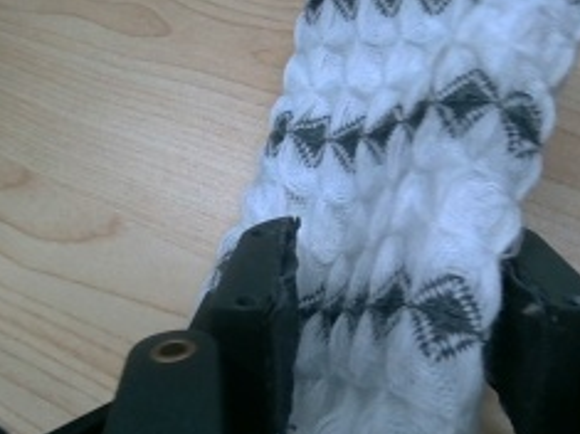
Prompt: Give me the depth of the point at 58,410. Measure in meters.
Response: Seen from the camera, the point at 58,410 lies at a depth of 0.131m.

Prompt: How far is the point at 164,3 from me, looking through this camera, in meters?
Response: The camera is separated from the point at 164,3 by 0.167m.

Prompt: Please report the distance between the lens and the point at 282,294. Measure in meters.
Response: The point at 282,294 appears at a camera distance of 0.080m.

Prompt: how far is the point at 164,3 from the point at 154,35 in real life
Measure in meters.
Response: The estimated distance from the point at 164,3 to the point at 154,35 is 0.012m.

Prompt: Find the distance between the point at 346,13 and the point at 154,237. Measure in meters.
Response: Between the point at 346,13 and the point at 154,237, the distance is 0.074m.

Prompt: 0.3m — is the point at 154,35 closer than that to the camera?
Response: yes

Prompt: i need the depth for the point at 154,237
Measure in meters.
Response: The distance from the camera to the point at 154,237 is 0.140m.

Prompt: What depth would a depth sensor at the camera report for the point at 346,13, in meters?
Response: The distance between the lens and the point at 346,13 is 0.102m.

